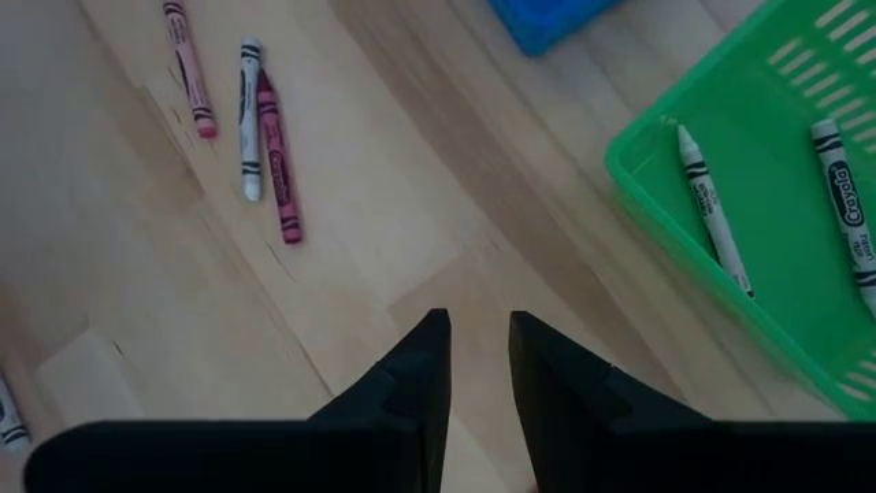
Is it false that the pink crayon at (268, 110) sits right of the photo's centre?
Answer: yes
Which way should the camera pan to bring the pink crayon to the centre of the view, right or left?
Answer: left
